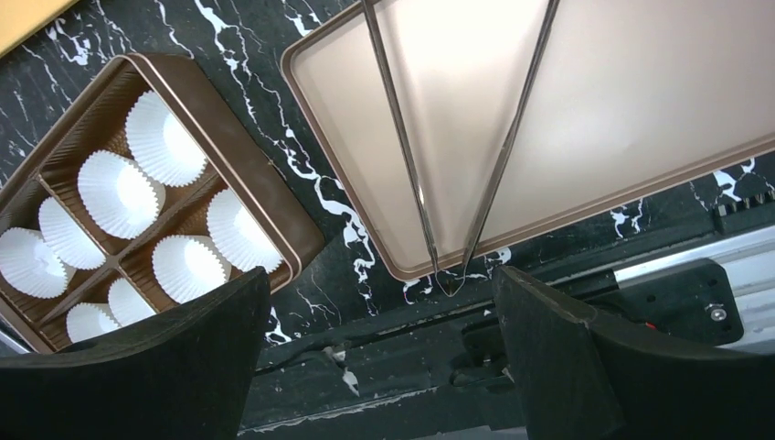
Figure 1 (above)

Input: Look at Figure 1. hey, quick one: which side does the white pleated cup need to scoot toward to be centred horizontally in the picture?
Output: Right.
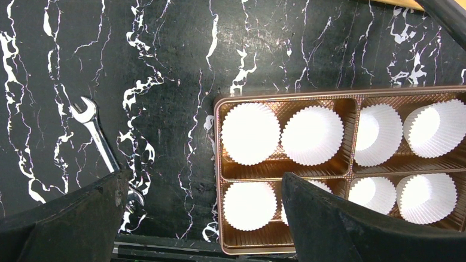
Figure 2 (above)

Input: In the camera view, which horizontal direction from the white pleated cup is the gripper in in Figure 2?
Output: Left.
